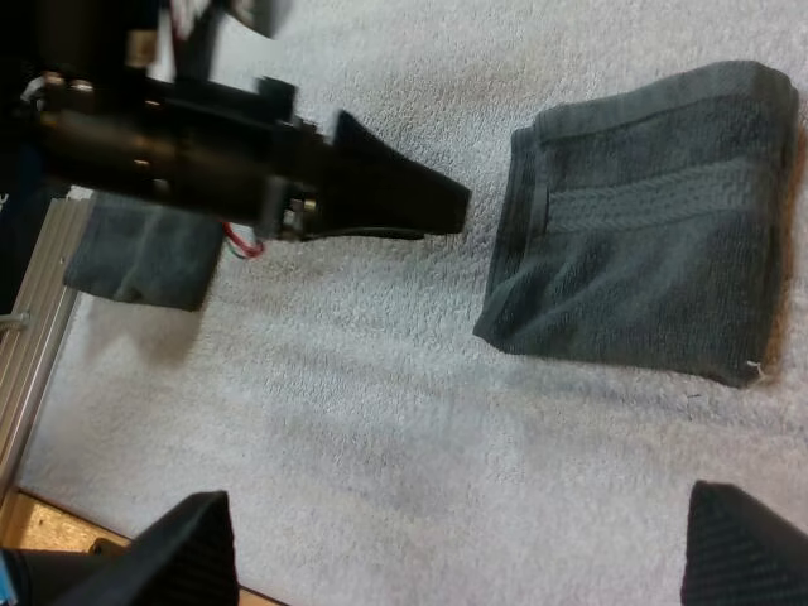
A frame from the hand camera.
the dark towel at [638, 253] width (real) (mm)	152
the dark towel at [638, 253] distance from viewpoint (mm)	398
